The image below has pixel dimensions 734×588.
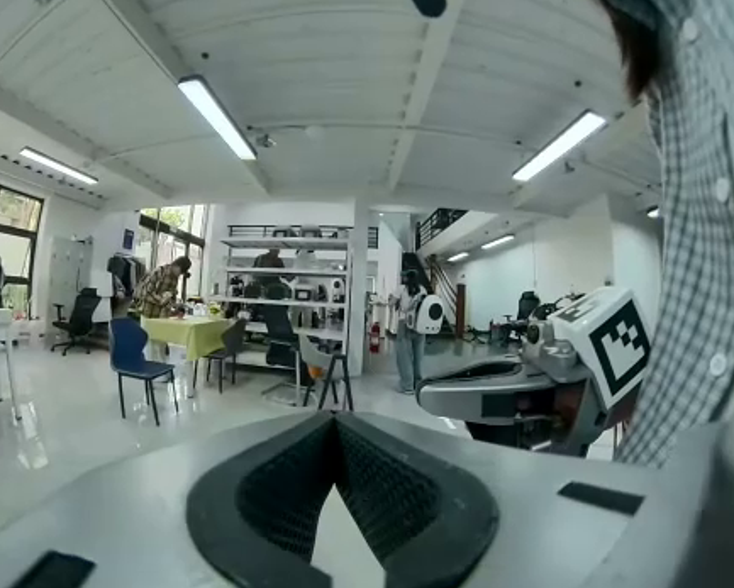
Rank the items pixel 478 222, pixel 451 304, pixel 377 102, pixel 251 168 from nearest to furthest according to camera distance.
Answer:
1. pixel 377 102
2. pixel 251 168
3. pixel 478 222
4. pixel 451 304

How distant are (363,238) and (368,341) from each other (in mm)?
1597

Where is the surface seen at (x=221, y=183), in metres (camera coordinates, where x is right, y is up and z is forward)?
(-2.296, 1.795, 3.516)

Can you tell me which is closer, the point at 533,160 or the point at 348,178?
the point at 533,160

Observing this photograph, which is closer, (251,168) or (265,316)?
(265,316)

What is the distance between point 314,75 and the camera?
168.2cm

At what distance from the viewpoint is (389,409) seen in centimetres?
250.4

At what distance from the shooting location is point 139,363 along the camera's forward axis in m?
1.615

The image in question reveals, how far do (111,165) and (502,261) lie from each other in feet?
23.048

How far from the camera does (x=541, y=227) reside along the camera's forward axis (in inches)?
181.37

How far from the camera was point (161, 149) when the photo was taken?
2.343 m

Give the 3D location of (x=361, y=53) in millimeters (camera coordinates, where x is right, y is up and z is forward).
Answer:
(24, 1784, 1496)

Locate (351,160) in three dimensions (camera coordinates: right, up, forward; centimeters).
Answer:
(-16.3, 172.8, 309.1)

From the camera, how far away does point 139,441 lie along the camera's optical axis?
1.219 meters

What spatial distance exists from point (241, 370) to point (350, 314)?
5.584 feet

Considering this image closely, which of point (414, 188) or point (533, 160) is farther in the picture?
point (414, 188)

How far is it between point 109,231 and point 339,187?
15.077ft

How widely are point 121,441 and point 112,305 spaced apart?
4.329 meters

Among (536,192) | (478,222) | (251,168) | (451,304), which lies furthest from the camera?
(451,304)

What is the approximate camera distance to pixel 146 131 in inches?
76.32

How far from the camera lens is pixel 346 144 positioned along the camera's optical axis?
9.035 feet

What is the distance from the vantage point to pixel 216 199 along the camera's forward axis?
3.641 metres

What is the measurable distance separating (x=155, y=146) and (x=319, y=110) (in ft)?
6.978
